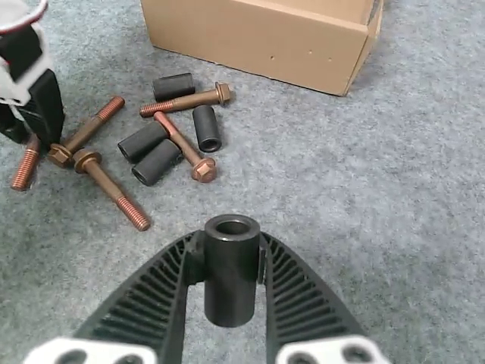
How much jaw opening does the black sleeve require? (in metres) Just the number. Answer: 0.019
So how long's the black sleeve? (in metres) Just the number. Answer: 0.042
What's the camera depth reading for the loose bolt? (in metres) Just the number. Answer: 0.239
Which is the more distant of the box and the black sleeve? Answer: box
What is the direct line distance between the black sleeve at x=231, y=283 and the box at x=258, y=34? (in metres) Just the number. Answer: 0.208
